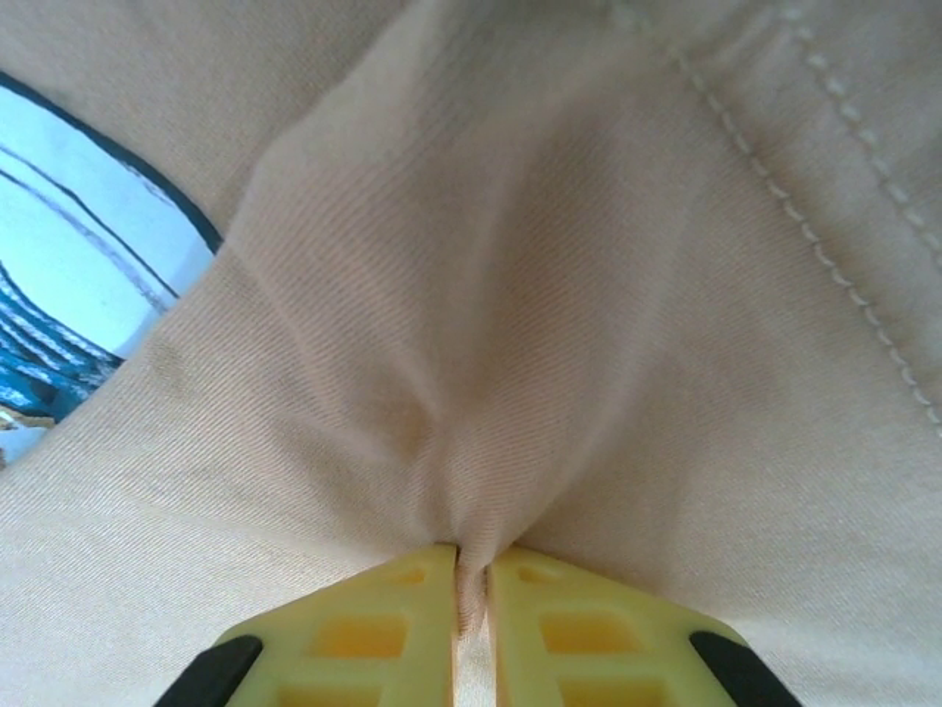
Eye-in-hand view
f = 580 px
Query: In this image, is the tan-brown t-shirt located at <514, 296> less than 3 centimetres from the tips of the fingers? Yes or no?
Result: no
